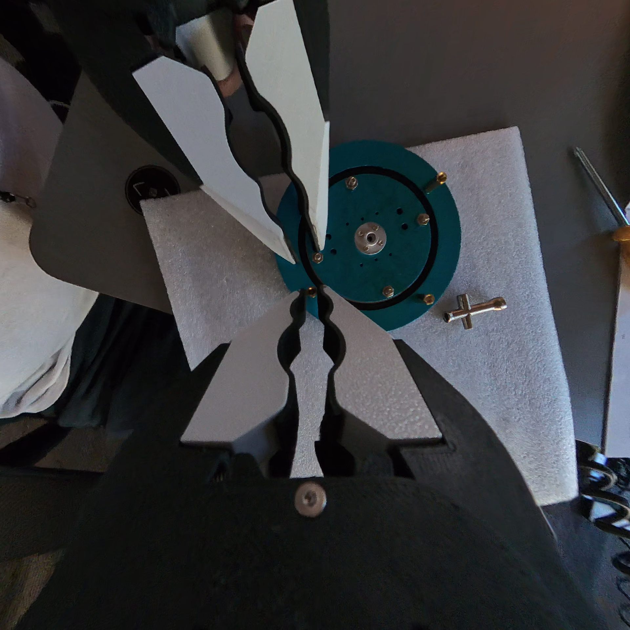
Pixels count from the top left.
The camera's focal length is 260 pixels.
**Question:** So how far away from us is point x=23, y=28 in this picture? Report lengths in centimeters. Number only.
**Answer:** 27.3

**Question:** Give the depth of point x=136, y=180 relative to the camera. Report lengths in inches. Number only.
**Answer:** 7.1

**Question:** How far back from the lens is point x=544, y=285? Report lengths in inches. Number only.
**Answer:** 8.3

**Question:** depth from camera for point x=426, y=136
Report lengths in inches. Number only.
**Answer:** 7.8

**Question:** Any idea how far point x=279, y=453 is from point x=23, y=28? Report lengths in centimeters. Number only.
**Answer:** 49.0

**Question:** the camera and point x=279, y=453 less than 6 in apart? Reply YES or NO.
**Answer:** NO

